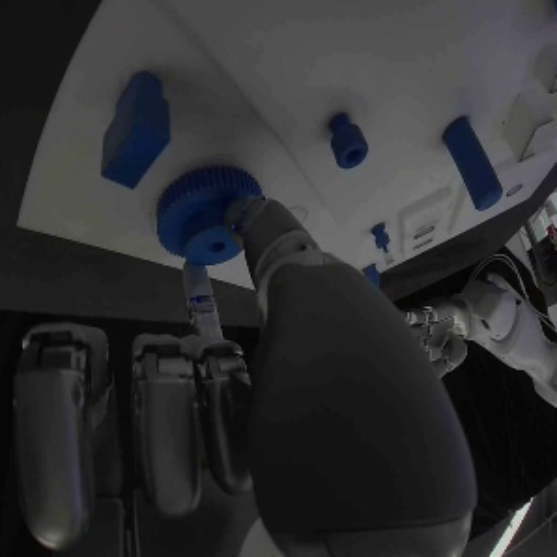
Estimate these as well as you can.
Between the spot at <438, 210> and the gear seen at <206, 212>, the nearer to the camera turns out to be the gear seen at <206, 212>.
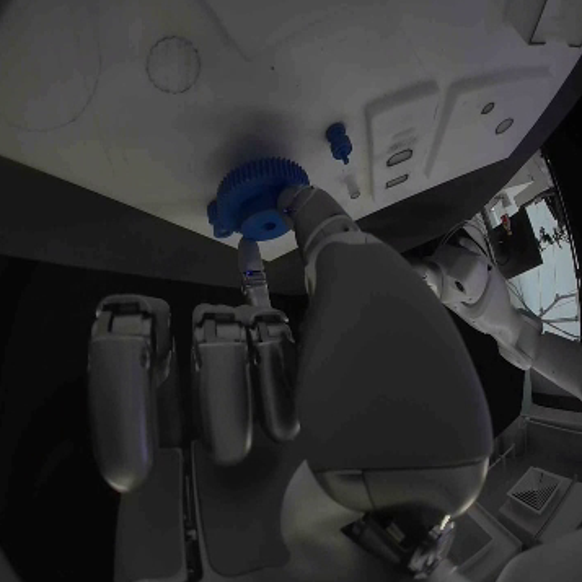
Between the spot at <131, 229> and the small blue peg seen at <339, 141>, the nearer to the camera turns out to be the small blue peg seen at <339, 141>.
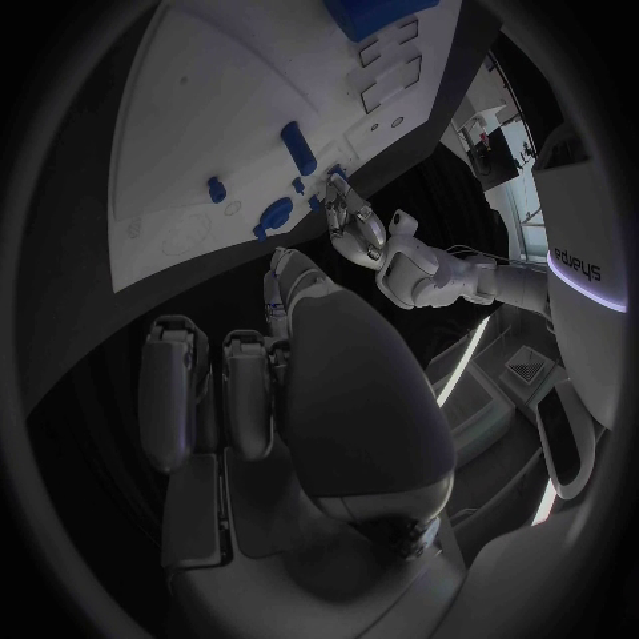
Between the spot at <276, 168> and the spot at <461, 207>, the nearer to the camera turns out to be the spot at <276, 168>.
